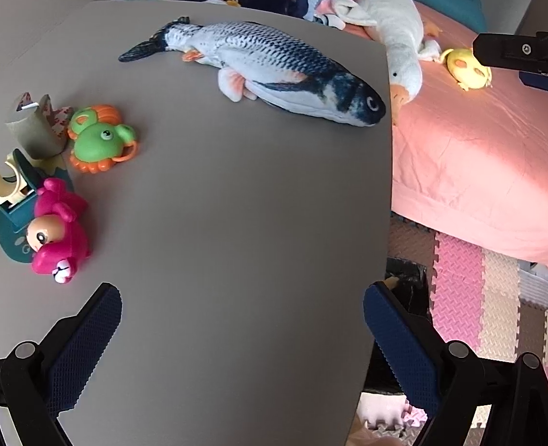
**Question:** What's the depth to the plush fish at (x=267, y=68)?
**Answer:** The camera is 20.9 cm from the plush fish at (x=267, y=68).

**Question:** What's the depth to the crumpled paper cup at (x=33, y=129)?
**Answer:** The camera is 15.1 cm from the crumpled paper cup at (x=33, y=129).

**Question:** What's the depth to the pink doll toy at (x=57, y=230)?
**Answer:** The camera is 13.8 cm from the pink doll toy at (x=57, y=230).

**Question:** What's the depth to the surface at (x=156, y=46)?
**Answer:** The camera is 25.9 cm from the surface at (x=156, y=46).

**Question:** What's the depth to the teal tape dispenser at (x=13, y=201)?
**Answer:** The camera is 14.7 cm from the teal tape dispenser at (x=13, y=201).

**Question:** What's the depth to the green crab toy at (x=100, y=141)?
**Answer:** The camera is 17.6 cm from the green crab toy at (x=100, y=141).

